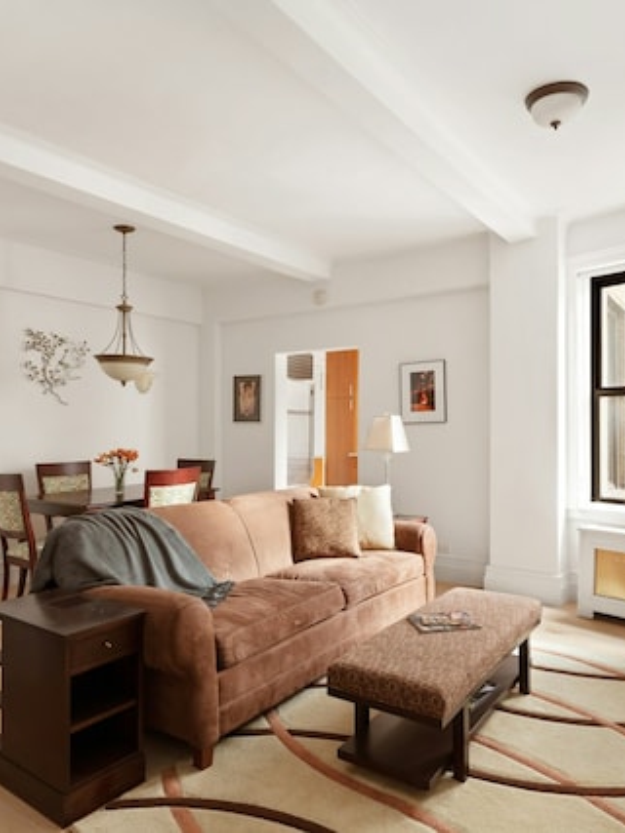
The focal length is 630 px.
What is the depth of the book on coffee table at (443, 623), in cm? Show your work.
Edges: (408, 623), (477, 624)
True span ≈ 29.8 cm
Span in pixels = √((477 − 408)² + (624 − 623)²) = 69 px
Depth = focal length × true span ÷ span in pixels = 630 × 29.8 ÷ 69 = 272.1 cm
